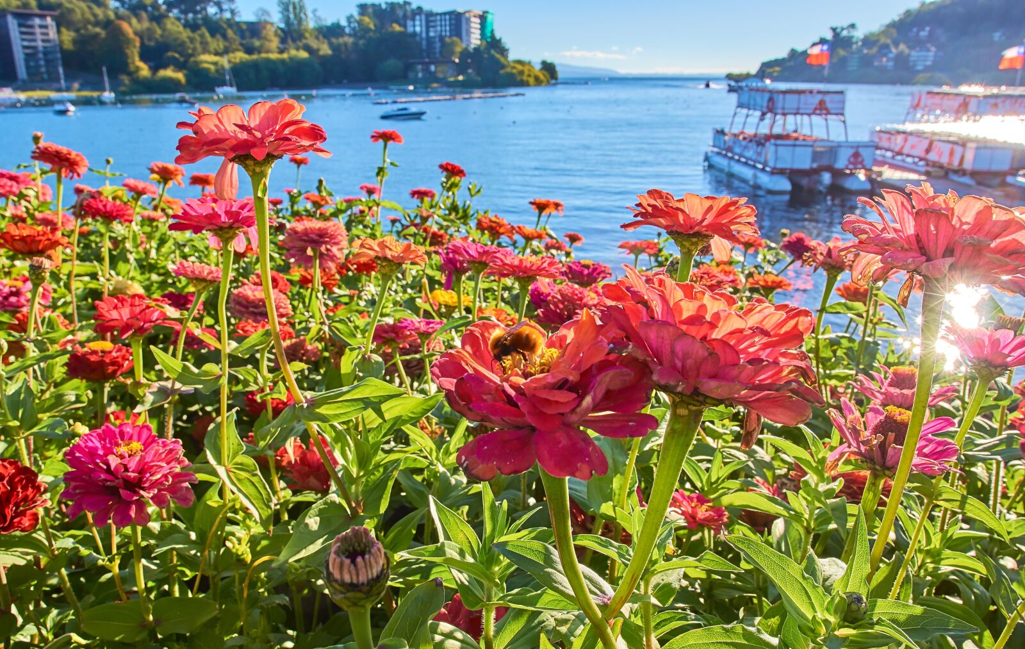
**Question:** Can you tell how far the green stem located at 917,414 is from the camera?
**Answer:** Approx. 38.8 centimeters.

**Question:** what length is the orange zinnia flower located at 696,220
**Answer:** Approx. 8.2 centimeters.

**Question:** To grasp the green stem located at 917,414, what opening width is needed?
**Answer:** Approx. 0.6 centimeters.

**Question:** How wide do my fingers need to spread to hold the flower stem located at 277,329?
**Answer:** Approx. 0.6 centimeters.

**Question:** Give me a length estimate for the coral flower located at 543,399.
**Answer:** Approx. 8.1 centimeters.

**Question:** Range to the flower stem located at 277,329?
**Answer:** Approx. 49.9 centimeters.

